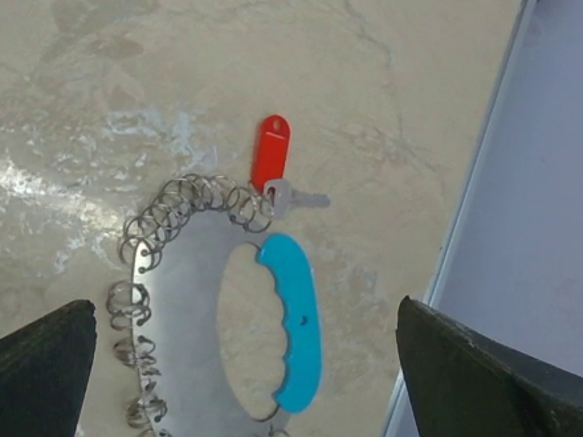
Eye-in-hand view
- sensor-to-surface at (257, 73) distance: 32.4 cm
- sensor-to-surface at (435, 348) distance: 12.2 cm
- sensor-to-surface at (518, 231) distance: 43.5 cm
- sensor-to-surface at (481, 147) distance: 45.5 cm
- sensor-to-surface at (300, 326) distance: 33.8 cm
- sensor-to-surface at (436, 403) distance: 11.8 cm
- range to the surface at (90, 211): 26.9 cm
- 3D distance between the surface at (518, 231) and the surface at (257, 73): 25.2 cm
